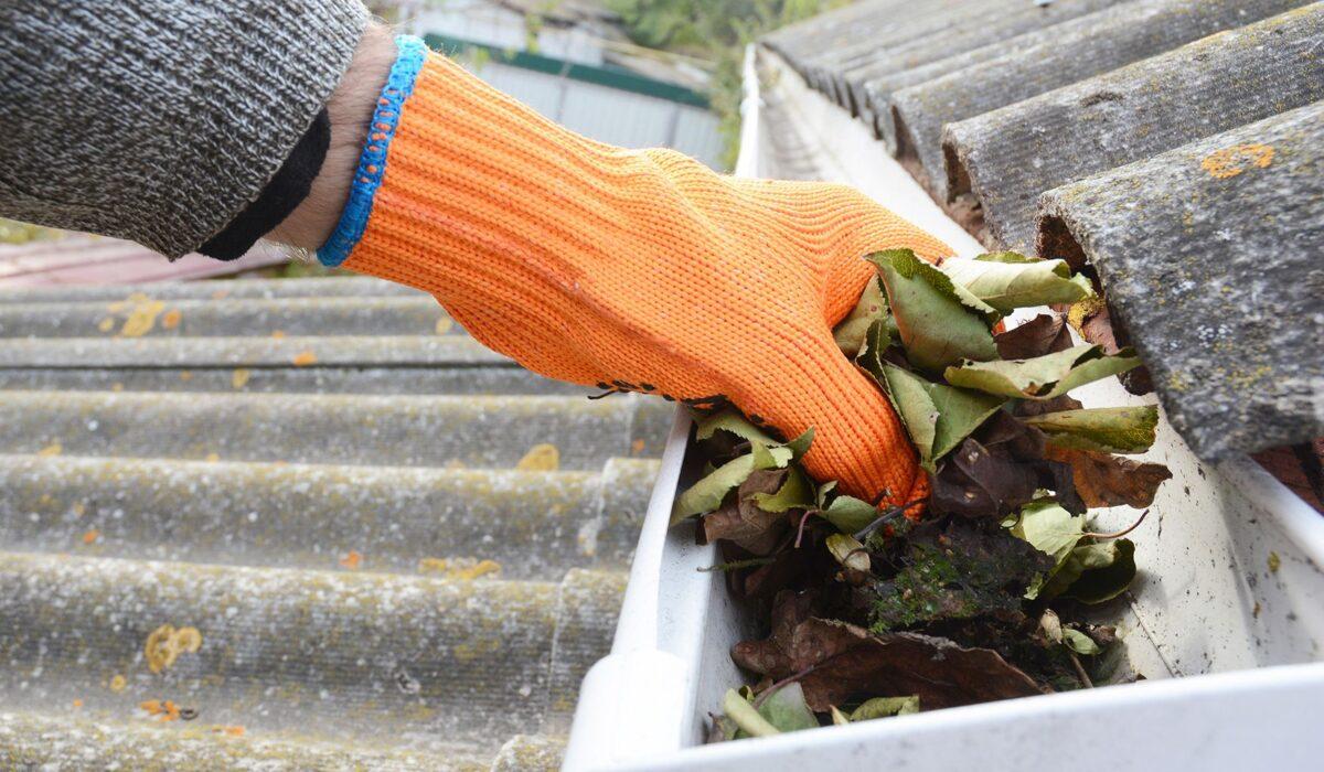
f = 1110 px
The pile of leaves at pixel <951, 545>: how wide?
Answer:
Best guess: 13.4 centimetres.
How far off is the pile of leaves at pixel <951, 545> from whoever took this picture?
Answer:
31.5 centimetres or so.
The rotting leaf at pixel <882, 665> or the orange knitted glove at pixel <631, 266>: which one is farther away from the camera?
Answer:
It's the orange knitted glove.
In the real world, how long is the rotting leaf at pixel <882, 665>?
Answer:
It's 8.5 centimetres long.
